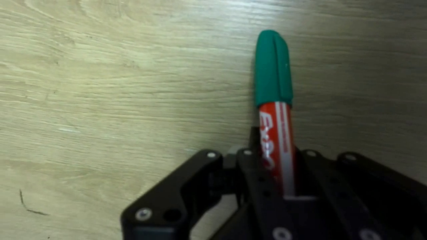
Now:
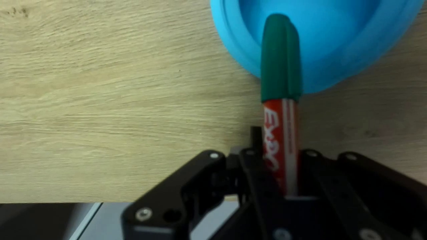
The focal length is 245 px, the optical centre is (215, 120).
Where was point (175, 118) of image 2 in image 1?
out of view
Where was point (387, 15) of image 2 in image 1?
out of view
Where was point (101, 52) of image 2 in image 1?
out of view
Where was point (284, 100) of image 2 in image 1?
moved
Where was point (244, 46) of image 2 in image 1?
out of view
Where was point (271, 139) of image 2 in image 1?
moved
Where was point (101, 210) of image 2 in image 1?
out of view
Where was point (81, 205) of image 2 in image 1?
out of view
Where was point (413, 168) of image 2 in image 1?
out of view
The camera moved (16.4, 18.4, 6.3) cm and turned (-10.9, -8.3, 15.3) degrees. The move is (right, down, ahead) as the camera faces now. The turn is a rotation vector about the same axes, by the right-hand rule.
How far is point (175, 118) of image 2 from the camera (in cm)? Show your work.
Same point in image 1: out of view, so can't triangulate
Depth by eye ≈ 26.6 cm
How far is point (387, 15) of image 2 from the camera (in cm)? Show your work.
Same point in image 1: out of view, so can't triangulate
Depth by eye ≈ 12.5 cm
